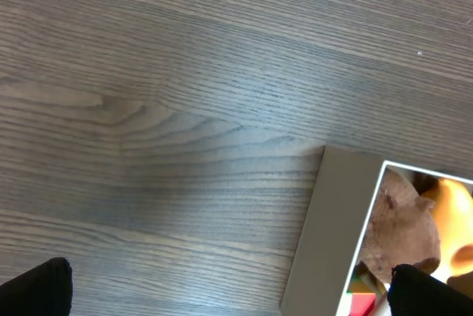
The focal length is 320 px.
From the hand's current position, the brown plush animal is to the right.
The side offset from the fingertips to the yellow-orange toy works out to 211 millimeters right.
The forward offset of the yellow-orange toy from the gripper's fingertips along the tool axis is 170 millimeters.
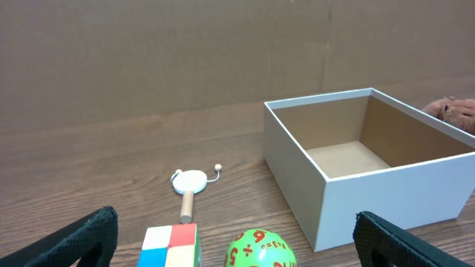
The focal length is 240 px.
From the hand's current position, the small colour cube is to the left.
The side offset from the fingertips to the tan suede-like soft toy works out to 298 millimeters right.
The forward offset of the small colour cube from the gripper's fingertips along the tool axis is 83 millimeters.
